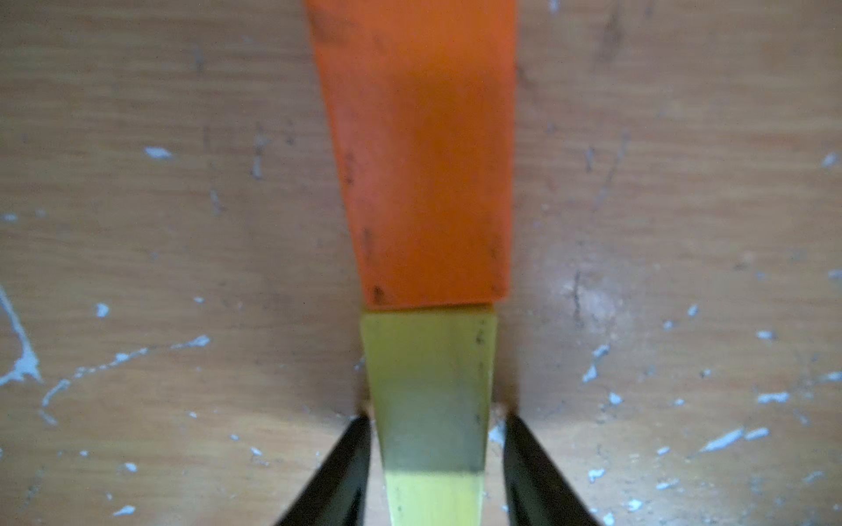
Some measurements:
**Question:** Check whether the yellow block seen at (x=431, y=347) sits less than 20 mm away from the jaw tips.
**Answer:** No.

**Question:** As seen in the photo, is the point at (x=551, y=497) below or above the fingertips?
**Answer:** Below.

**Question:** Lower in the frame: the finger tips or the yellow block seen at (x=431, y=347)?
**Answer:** The finger tips.

